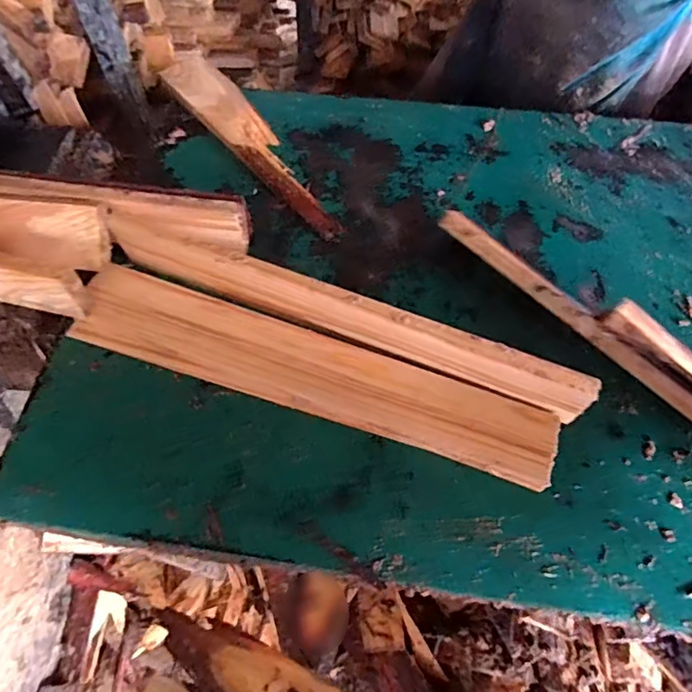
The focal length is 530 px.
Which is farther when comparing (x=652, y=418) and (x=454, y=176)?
(x=454, y=176)

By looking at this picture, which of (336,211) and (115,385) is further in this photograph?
(336,211)

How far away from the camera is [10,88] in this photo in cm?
81.0

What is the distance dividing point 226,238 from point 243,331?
111 millimetres

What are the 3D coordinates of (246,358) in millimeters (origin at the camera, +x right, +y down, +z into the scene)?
(-105, 13, 558)

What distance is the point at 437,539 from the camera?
1.587 feet

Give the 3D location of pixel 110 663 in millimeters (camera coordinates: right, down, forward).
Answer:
(-496, 669, 1112)

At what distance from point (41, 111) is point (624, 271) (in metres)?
0.868

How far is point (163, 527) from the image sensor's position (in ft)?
1.582

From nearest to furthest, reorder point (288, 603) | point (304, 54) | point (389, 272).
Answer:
1. point (389, 272)
2. point (288, 603)
3. point (304, 54)

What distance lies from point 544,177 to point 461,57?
1.168ft

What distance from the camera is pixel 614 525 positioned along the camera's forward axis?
492 millimetres

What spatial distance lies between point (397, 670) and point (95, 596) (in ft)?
2.198

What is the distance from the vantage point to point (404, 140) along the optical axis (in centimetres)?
74.1

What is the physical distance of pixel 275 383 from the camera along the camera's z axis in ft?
1.793

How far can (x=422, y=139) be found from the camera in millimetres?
741

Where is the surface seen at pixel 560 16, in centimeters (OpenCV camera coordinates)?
(31.0, -47.5, 76.3)

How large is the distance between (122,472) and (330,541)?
21.3 cm

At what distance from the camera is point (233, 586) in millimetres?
896

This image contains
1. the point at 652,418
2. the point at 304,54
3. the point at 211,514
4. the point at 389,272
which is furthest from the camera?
the point at 304,54

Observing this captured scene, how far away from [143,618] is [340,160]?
1.022 meters

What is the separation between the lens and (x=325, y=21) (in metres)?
1.305

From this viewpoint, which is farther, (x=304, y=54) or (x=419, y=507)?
(x=304, y=54)
